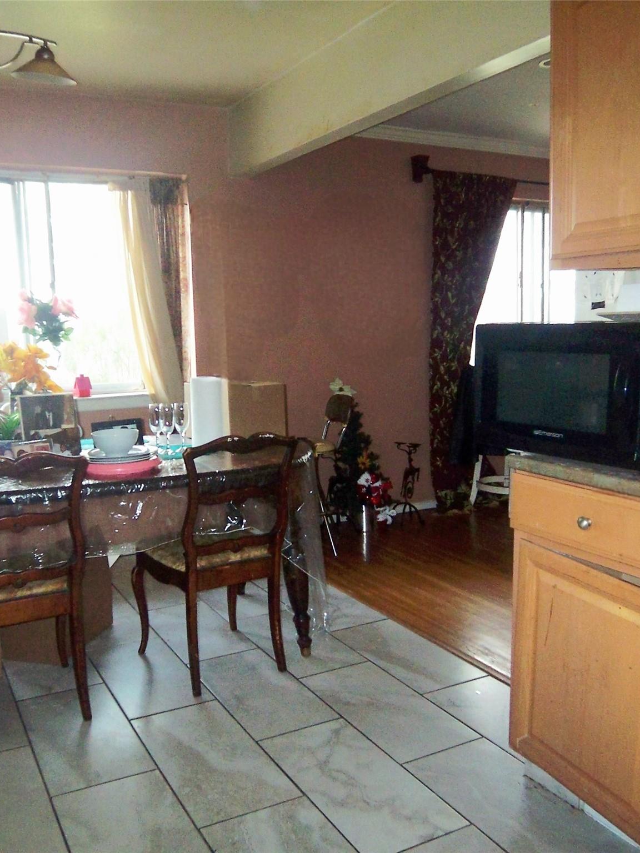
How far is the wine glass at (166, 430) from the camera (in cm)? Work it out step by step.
Opposite edges: (165, 403), (166, 458)
Real span: about 21.3 cm
Span in pixels = sqrt((166 - 165)^2 + (458 - 403)^2) = 55 px
Focal length: about 760 px
Distance = focal length * real span / span in pixels = 760 * 21.3 / 55 = 294.3 cm
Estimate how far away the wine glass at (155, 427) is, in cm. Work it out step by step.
Opposite edges: (154, 403), (155, 445)
Real span: about 16.8 cm
Span in pixels = sqrt((155 - 154)^2 + (445 - 403)^2) = 42 px
Distance = focal length * real span / span in pixels = 760 * 16.8 / 42 = 304.0 cm
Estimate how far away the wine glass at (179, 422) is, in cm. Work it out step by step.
Opposite edges: (178, 402), (178, 445)
Real span: about 17.0 cm
Span in pixels = 445 - 402 = 43 px
Distance = focal length * real span / span in pixels = 760 * 17.0 / 43 = 300.5 cm
